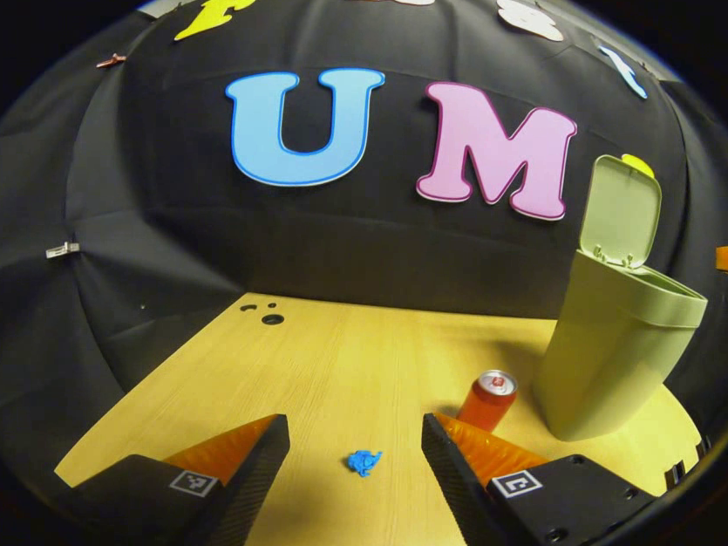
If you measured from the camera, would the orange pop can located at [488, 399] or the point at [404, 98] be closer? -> orange pop can located at [488, 399]
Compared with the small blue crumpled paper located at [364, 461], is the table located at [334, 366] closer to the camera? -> no
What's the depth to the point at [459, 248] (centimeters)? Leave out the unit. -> 58.3
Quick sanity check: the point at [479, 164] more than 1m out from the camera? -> no
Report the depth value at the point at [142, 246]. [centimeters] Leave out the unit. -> 54.6
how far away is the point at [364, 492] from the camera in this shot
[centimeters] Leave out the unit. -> 22.1
